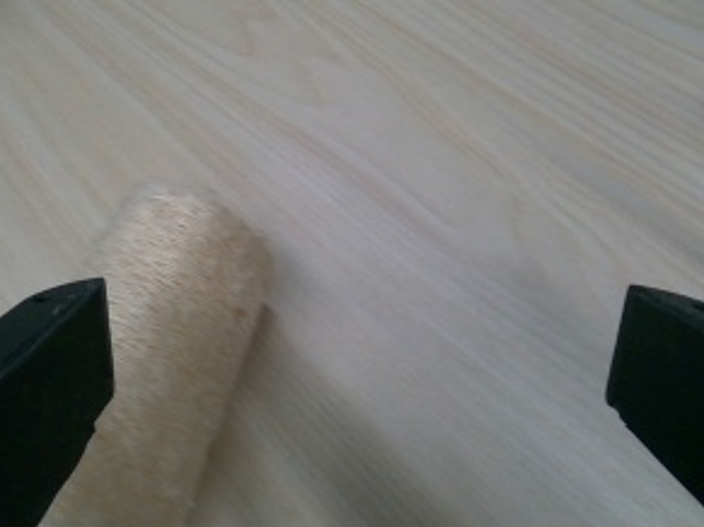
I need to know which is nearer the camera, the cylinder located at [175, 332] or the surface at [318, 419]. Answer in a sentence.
Of the two, the cylinder located at [175, 332] and the surface at [318, 419], the one nearest the camera is the cylinder located at [175, 332].
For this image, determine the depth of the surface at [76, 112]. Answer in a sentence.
The camera sees the surface at [76, 112] at a depth of 20.1 centimetres.
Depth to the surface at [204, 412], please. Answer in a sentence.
The surface at [204, 412] has a depth from the camera of 12.3 centimetres.
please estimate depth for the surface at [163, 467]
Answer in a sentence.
The range from the camera to the surface at [163, 467] is 11.3 centimetres.
